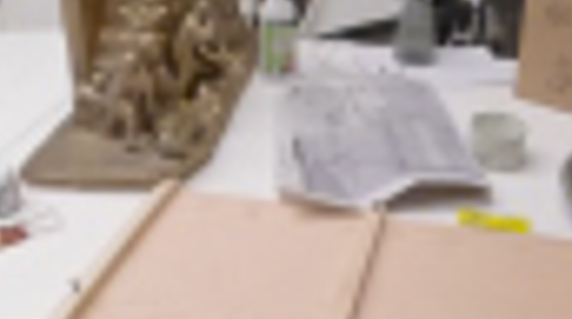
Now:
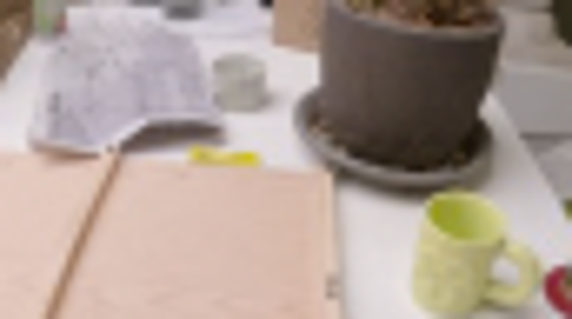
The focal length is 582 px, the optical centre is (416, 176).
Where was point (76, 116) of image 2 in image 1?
[325, 166]
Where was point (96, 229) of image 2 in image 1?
[369, 294]
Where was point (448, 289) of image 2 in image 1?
out of view
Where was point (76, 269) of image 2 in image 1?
out of view
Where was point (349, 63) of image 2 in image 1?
out of view
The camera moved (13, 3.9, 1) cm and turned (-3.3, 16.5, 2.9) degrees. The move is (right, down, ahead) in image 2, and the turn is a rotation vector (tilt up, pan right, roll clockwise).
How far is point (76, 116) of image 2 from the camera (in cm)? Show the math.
Match in image 1: (325, 166)
Lens distortion: too large to triangulate
Estimated depth: about 71.4 cm
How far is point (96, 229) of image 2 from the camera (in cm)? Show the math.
Match in image 1: (369, 294)
Lens distortion: too large to triangulate
Estimated depth: about 55.1 cm
